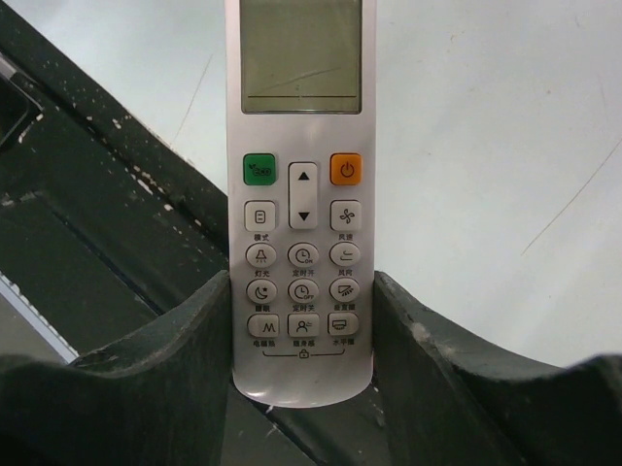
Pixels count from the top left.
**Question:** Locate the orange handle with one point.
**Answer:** Not in view.

**Question:** Point to a remote control.
**Answer:** (302, 194)

**Question:** Camera distance of pixel (235, 349)? (in centimetres) Don't use digits.
**Answer:** Thirteen centimetres.

**Question:** Would pixel (252, 277) be more than 8 centimetres from the camera in this shot? Answer yes or no.
**Answer:** Yes.

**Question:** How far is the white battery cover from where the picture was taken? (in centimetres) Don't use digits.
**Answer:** Not found.

